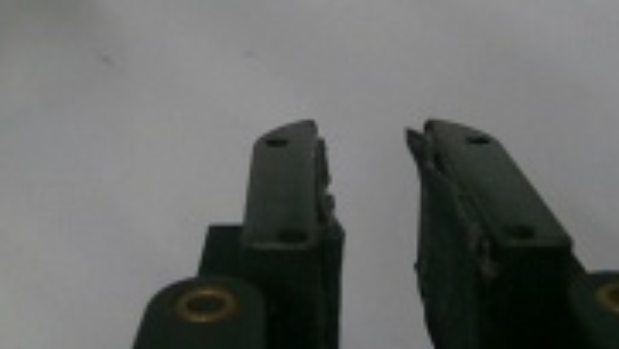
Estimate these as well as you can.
How far away from the viewer does the spot at pixel 155,244 sit? Close to 6.4 in.
distance from camera to the spot at pixel 312,97? It's 6.5 in away.
Which is the closer of the two, the spot at pixel 59,63 or the spot at pixel 480,237? The spot at pixel 480,237 is closer.
How much depth separates the spot at pixel 292,316 from the spot at pixel 617,254? 3.1 in more distance.
